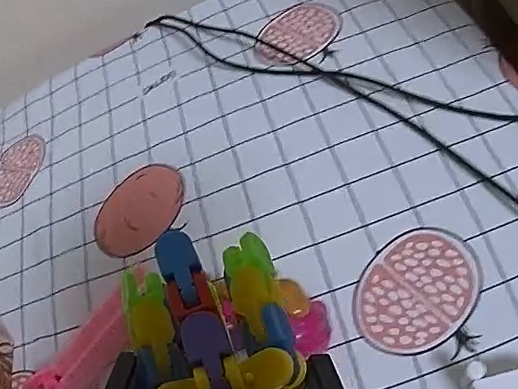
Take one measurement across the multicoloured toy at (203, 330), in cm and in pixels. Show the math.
Real size ≈ 3.4 cm
Edge pixels: (133, 349), (286, 310)
Apparent size = sqrt((286 - 133)^2 + (349 - 310)^2) = 158 px
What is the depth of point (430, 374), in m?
0.22
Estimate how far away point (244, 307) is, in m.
0.10
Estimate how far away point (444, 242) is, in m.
0.24
